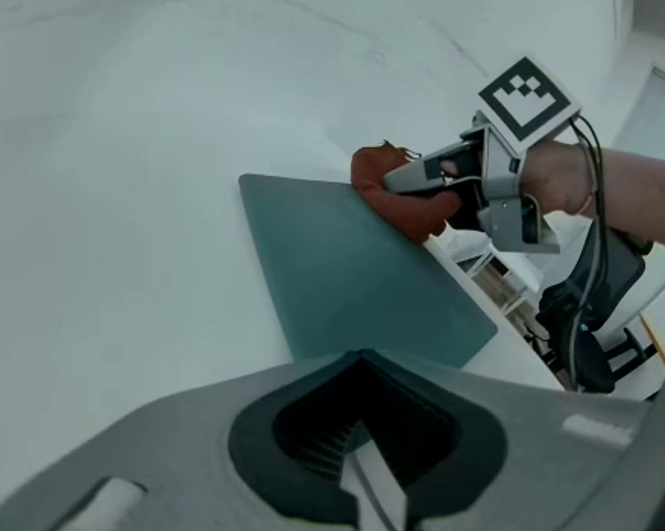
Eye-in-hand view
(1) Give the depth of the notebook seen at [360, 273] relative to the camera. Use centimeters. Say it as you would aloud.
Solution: Sixteen centimetres
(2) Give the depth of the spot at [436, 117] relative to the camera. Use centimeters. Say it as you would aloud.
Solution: Forty-nine centimetres
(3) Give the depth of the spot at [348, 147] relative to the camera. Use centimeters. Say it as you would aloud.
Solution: Forty-seven centimetres
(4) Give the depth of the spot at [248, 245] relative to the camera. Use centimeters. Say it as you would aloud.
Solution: Sixteen centimetres
